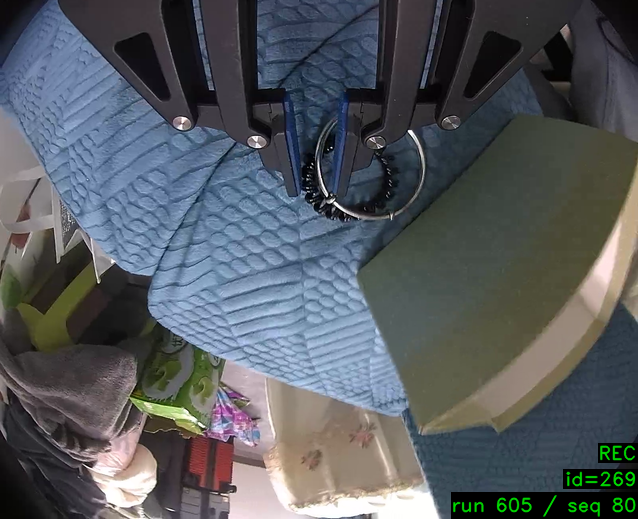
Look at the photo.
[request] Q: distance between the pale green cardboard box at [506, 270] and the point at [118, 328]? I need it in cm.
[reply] 67.4
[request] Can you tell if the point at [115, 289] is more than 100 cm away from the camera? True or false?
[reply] false
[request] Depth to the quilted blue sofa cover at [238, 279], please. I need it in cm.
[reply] 15.6
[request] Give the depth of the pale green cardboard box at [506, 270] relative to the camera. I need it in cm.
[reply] 7.6
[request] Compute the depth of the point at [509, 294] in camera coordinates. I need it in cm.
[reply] 7.0
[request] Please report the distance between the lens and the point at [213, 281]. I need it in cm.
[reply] 15.4
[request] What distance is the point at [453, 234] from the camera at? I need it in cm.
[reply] 11.3
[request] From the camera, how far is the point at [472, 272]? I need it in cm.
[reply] 9.0
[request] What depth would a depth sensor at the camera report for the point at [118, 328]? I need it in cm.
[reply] 41.4
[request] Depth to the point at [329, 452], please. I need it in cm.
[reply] 37.7
